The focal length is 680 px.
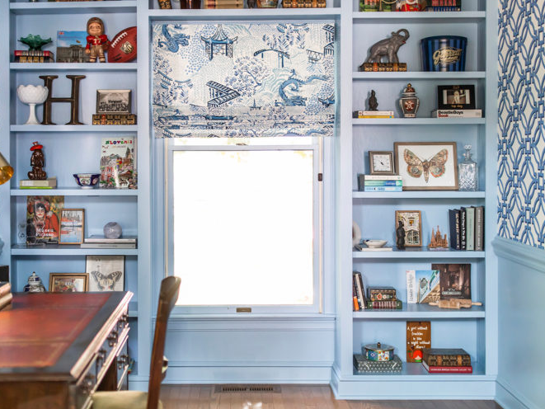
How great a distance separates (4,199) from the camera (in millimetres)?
3914

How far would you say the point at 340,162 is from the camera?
13.1 feet

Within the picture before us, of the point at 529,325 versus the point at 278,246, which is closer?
the point at 529,325

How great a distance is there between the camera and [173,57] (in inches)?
159

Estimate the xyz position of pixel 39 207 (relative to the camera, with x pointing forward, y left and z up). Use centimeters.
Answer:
(408, 141, -2)

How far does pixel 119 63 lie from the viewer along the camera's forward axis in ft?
12.8

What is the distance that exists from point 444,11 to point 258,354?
235 centimetres

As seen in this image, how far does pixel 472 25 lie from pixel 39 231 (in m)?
2.91

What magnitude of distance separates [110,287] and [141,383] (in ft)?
1.96

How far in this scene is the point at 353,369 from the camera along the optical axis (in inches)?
160

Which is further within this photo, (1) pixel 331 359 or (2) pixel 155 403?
(1) pixel 331 359

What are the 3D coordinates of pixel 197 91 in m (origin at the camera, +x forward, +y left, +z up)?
(4.07, 0.45, 0.68)

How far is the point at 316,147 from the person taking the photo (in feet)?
14.0

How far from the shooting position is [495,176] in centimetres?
399

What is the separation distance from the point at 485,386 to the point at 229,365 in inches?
60.0

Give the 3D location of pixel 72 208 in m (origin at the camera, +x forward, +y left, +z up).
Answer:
(4.14, 1.23, -0.02)

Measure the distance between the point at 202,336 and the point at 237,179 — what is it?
1.00m

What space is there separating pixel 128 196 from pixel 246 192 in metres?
0.74

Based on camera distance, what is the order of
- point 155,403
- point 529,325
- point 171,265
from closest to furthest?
point 155,403 → point 529,325 → point 171,265

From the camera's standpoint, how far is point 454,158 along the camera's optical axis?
13.5 ft

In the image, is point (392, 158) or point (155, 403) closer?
point (155, 403)

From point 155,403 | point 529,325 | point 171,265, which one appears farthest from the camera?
point 171,265

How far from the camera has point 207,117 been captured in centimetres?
406
